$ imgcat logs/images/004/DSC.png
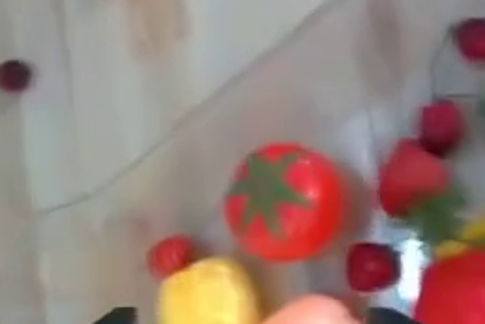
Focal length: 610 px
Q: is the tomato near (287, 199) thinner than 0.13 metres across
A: Yes
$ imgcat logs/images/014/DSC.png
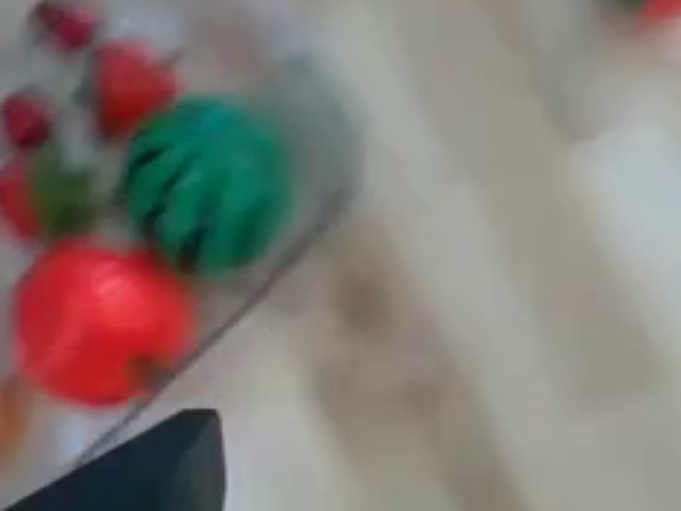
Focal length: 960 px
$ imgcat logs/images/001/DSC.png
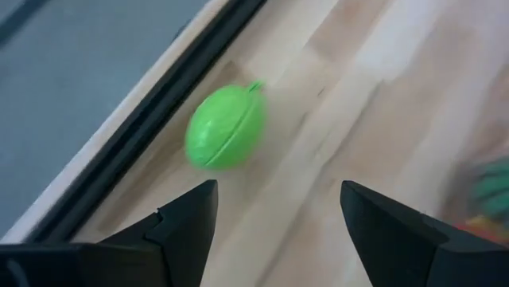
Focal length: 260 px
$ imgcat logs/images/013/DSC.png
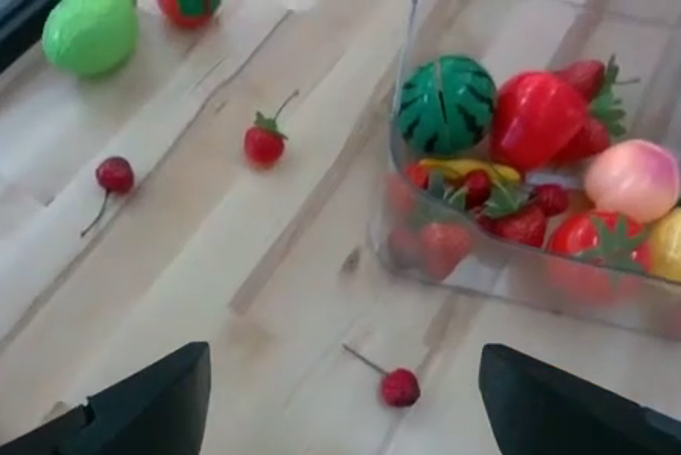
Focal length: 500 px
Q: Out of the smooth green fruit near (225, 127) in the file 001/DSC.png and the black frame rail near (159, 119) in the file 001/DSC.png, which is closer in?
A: The smooth green fruit is the nearer one.
